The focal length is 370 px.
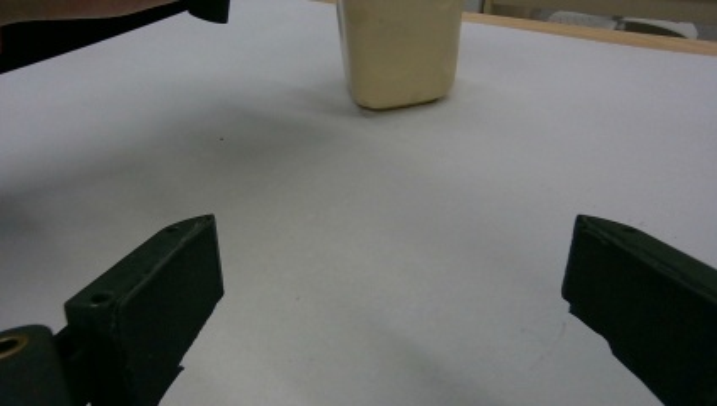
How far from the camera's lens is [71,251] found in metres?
0.211

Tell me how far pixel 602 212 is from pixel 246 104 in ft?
0.910

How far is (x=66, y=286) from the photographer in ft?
0.631

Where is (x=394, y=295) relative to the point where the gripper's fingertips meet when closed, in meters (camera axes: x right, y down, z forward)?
(0.008, 0.037, 0.059)

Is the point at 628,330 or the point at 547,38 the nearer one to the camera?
the point at 628,330

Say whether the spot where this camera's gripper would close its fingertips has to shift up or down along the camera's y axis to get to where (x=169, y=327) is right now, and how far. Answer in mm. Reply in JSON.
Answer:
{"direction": "down", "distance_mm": 18}

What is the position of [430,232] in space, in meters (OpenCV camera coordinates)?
(0.039, 0.016, 0.197)

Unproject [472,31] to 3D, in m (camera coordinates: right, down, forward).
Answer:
(0.124, -0.185, 0.396)

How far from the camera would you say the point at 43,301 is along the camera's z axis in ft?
0.613

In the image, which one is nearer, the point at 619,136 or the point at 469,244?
the point at 469,244

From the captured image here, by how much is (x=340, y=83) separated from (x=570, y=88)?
0.628 ft

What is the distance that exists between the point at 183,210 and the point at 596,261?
218 millimetres

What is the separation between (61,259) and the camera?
207 mm

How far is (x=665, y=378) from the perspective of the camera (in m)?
0.069

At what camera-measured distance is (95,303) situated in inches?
2.26

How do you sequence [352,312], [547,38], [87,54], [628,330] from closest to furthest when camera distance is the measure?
[628,330]
[352,312]
[547,38]
[87,54]

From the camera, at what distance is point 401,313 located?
0.539ft

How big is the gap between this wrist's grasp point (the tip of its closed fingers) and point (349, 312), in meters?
0.071

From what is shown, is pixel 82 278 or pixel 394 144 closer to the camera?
pixel 82 278

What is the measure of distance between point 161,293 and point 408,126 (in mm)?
230

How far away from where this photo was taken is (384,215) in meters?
0.209

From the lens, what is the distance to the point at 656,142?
234 mm

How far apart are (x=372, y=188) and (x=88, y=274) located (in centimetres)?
16.4

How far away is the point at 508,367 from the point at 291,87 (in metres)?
0.285

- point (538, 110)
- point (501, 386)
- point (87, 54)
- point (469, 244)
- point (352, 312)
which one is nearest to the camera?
point (501, 386)

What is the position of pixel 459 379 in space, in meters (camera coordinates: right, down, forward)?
(0.039, 0.069, 0.142)

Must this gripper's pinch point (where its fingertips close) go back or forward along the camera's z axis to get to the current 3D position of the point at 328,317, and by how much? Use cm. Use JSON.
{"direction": "forward", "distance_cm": 5.4}
